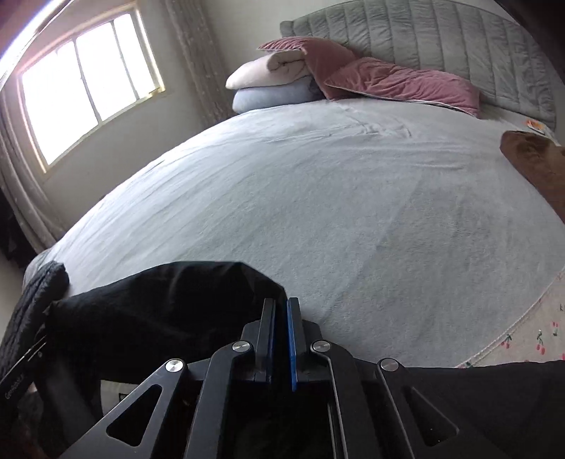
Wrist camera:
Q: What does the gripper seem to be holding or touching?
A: It seems to be pinching a piece of black fabric.
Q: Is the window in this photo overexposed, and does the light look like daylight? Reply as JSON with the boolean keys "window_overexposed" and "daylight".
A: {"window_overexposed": true, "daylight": true}
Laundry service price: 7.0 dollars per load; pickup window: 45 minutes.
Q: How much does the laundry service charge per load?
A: The laundry service charges 7.0 dollars per load.
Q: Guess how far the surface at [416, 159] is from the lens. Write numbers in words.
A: twenty-six centimetres
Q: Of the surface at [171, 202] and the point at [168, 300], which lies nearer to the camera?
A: the point at [168, 300]
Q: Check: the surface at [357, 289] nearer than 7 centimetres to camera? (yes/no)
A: no
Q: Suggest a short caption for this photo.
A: Dark clothing on a bedroom bed
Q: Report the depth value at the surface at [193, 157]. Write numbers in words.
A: fifty-six centimetres
